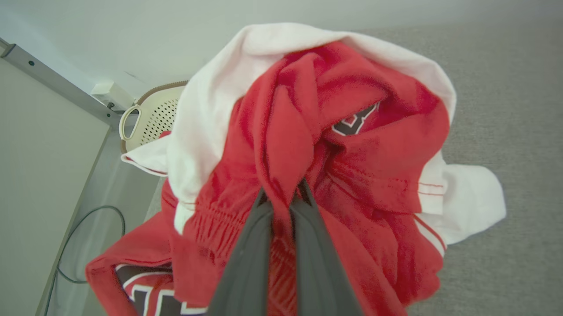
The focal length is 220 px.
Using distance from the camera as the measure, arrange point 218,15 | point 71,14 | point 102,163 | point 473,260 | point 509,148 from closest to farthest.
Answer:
point 473,260 → point 509,148 → point 218,15 → point 71,14 → point 102,163

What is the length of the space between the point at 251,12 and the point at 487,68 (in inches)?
13.08

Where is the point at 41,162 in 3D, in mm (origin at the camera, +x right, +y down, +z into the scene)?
(-606, 25, 522)

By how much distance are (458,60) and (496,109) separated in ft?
0.210

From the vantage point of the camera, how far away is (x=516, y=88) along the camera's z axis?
0.585ft

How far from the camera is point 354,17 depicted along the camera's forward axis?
1.092 ft

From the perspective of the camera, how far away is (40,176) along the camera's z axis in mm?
520

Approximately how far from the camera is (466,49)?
20.7cm

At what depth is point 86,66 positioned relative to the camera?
0.536 metres

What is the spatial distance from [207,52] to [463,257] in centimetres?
49.5

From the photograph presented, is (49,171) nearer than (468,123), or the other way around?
(468,123)

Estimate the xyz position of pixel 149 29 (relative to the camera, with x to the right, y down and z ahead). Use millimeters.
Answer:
(-256, -245, 417)

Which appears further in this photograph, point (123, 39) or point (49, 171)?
point (49, 171)

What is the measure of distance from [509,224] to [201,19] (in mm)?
480

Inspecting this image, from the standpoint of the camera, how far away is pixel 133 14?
394mm

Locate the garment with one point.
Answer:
(316, 145)

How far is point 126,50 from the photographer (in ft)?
1.559

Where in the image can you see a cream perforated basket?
(151,119)

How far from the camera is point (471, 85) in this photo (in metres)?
0.187

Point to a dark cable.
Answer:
(71, 233)
